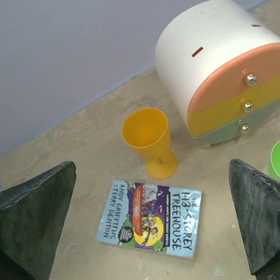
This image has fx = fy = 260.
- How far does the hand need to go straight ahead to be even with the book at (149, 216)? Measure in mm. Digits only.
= 130
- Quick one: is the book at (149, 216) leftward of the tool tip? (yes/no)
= yes
